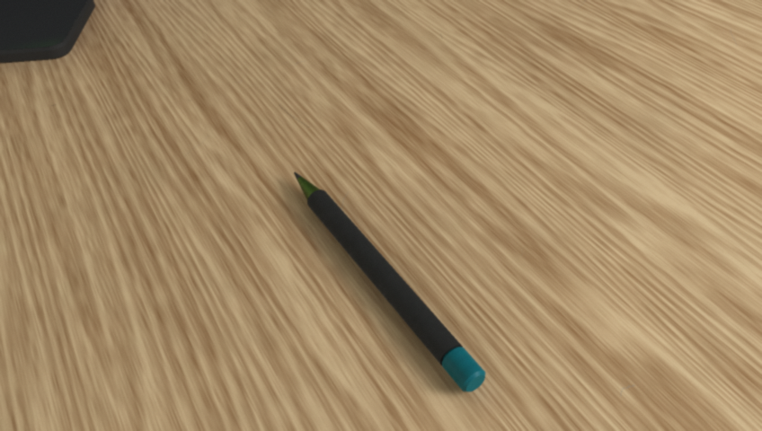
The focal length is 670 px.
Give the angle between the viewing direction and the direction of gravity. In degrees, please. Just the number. 46
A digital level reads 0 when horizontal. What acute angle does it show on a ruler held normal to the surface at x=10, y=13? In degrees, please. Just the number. 90
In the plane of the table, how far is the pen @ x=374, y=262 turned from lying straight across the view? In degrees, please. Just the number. 58
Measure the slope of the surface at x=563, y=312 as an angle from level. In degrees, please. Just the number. 0
